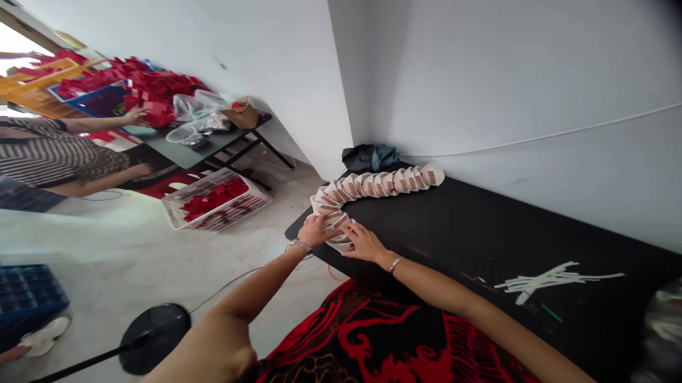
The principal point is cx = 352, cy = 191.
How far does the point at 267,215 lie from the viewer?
145.4 cm

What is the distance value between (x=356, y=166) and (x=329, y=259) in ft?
1.503

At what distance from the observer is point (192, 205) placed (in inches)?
55.30

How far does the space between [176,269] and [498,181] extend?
92.11 inches

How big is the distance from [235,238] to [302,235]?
51.08 inches

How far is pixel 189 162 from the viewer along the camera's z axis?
0.883 m

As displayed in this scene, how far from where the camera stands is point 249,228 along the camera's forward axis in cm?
140.9

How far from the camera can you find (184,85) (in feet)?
3.504

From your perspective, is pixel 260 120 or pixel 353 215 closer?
pixel 353 215

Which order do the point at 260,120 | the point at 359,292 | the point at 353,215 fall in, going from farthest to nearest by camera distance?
the point at 260,120 → the point at 353,215 → the point at 359,292

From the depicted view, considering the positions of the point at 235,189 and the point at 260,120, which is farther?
the point at 235,189

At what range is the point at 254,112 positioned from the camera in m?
0.933

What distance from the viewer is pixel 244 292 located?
0.977 feet

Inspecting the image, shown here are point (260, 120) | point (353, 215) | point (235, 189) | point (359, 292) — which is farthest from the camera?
point (235, 189)

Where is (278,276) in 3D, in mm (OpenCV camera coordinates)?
(-159, 242, 362)

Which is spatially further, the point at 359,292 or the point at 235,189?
the point at 235,189

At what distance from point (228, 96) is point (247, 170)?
99.2 cm

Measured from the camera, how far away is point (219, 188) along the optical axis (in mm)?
1524

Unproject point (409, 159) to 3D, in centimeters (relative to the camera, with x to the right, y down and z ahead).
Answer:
(22.8, -17.2, 67.7)

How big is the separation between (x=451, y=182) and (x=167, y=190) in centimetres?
230.8

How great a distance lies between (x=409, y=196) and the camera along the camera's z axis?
25.87 inches

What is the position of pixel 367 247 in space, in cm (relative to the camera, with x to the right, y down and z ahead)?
(3.9, 20.3, 45.9)

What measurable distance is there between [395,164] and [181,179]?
185.3cm
